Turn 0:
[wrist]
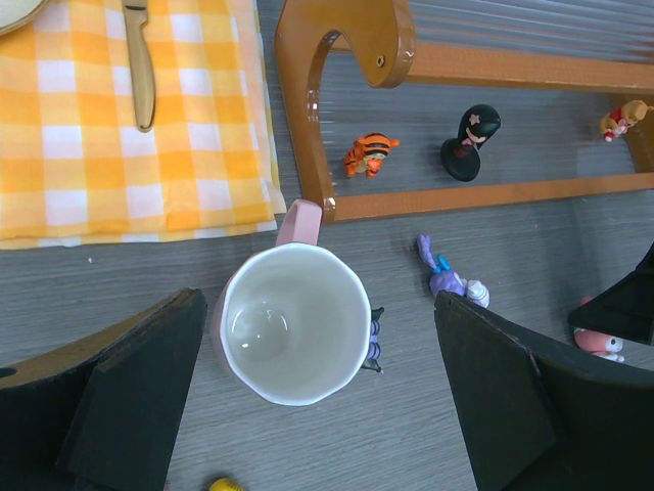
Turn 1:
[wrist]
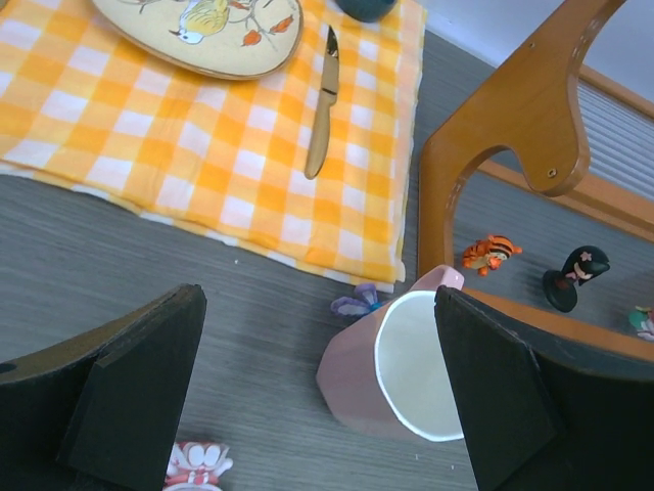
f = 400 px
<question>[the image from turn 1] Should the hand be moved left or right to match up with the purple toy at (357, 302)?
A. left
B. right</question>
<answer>B. right</answer>
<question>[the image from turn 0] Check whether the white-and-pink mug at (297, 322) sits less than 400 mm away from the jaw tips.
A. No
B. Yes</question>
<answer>B. Yes</answer>
